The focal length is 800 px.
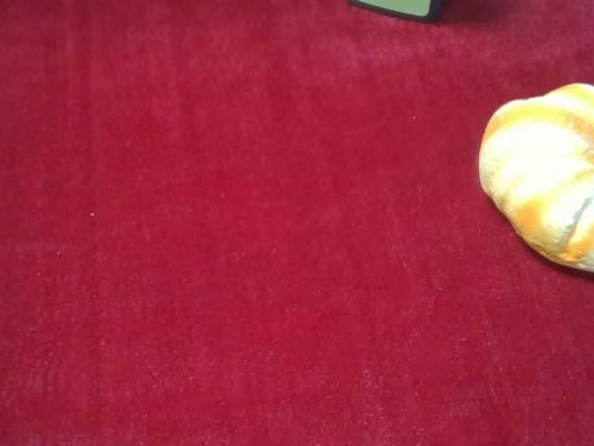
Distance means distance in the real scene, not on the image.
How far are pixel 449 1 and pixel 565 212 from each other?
0.202 m

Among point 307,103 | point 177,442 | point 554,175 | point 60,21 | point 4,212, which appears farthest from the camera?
point 60,21

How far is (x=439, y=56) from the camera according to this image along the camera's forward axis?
515 millimetres

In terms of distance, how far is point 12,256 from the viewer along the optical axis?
43.6cm

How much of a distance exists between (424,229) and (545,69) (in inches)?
5.72

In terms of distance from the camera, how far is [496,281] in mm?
422

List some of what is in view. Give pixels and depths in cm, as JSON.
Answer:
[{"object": "pastry", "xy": [584, 178], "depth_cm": 40.8}]

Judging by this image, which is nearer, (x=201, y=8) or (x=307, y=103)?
(x=307, y=103)

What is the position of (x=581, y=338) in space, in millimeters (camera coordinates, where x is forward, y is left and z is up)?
(403, -142, -58)

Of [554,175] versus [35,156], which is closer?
[554,175]

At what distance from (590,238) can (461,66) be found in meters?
0.156

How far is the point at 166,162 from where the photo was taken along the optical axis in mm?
471

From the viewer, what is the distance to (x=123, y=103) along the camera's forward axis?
498 millimetres

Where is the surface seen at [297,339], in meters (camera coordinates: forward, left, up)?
(0.404, 0.000, -0.059)

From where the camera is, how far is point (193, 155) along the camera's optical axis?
18.66 inches

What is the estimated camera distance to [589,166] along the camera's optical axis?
1.347 feet

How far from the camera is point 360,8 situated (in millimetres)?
541

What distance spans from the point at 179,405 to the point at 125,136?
17.7cm
